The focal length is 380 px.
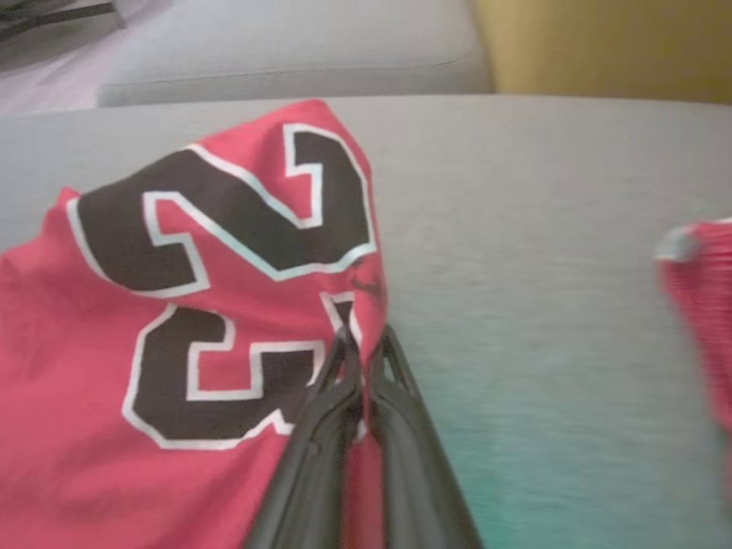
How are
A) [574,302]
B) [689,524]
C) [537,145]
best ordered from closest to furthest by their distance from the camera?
[689,524], [574,302], [537,145]

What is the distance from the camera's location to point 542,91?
443 millimetres

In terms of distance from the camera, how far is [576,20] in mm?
385

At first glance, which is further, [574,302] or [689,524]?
[574,302]

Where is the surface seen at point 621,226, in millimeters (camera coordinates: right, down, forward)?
(130, -25, 194)

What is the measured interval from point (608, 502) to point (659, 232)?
14.0 cm

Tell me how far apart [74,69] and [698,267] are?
2111 millimetres

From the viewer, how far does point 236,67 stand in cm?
49.1

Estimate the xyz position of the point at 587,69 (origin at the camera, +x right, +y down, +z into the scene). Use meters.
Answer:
(0.234, -0.217, 0.409)

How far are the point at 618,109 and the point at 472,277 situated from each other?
21.8cm

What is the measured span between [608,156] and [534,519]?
0.716 ft

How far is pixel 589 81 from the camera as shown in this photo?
1.370 ft

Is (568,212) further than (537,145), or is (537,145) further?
(537,145)

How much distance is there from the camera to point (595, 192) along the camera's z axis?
0.213m

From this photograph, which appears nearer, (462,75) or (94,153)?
(94,153)

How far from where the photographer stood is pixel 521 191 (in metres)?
0.214

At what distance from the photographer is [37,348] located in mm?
130

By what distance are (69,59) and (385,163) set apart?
210.7 cm

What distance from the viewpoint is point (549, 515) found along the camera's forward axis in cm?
11.4

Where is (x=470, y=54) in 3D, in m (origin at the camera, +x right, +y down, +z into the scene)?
(0.132, -0.280, 0.498)

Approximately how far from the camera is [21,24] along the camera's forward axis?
200.5 centimetres

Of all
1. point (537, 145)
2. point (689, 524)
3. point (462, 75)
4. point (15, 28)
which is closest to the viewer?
point (689, 524)

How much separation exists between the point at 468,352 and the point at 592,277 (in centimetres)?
7.2
